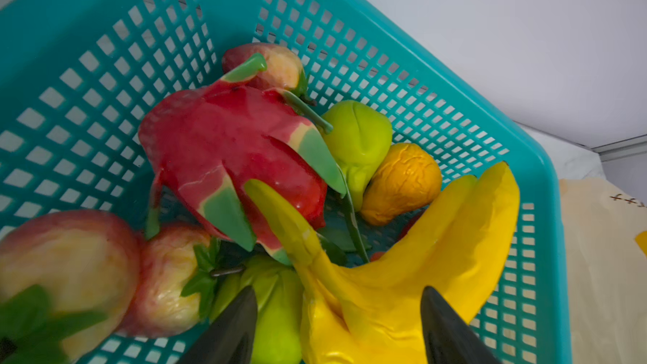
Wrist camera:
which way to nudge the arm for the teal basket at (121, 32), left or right Left
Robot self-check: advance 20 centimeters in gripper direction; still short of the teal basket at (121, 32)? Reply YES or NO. NO
